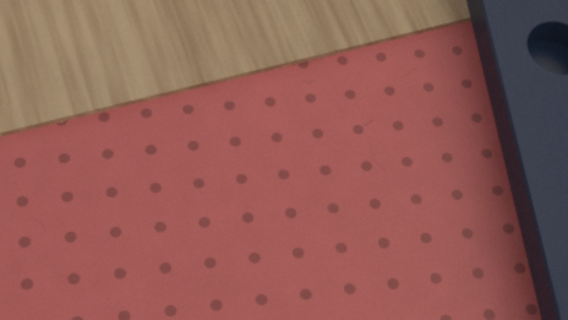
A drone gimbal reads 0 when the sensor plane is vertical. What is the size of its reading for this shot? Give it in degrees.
about 61°

